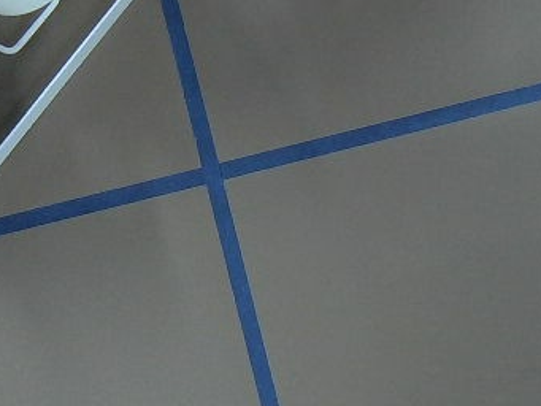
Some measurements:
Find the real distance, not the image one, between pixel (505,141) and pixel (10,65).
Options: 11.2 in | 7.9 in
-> 11.2 in
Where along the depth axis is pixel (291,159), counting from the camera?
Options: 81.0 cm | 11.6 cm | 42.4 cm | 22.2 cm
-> 42.4 cm
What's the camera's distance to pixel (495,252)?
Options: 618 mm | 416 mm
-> 416 mm
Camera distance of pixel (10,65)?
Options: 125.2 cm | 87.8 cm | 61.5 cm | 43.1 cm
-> 43.1 cm
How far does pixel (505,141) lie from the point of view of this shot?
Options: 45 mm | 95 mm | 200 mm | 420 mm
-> 420 mm
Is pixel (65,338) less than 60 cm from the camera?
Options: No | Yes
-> Yes
